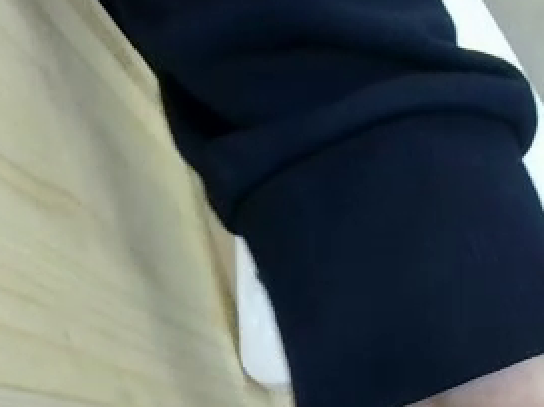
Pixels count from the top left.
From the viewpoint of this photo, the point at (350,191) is 19.5 centimetres away.
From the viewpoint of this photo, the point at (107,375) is 17.3 centimetres away.
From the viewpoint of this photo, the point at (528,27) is 151.9 centimetres away.
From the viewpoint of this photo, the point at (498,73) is 20.1 centimetres away.
